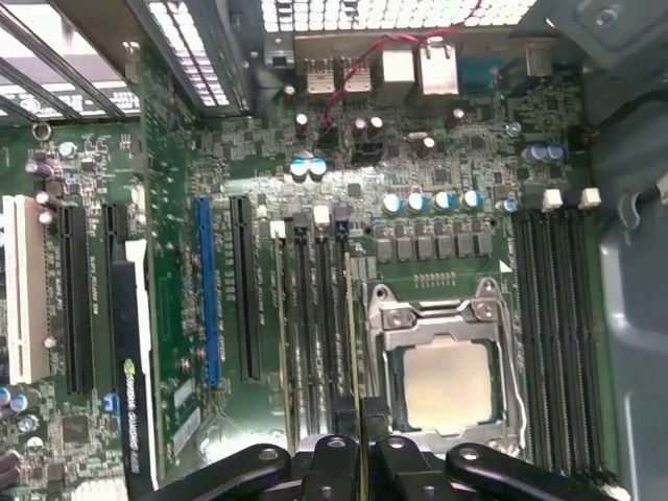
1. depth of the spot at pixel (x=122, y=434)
roughly 13.4 centimetres
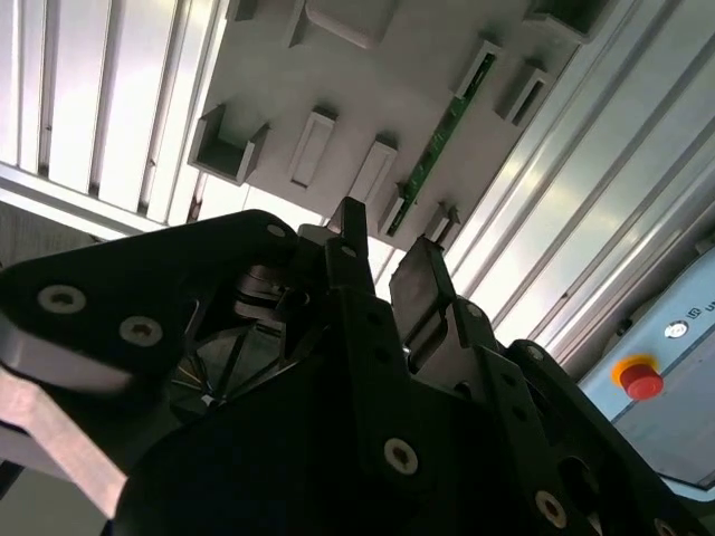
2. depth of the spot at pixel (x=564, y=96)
roughly 29.8 centimetres
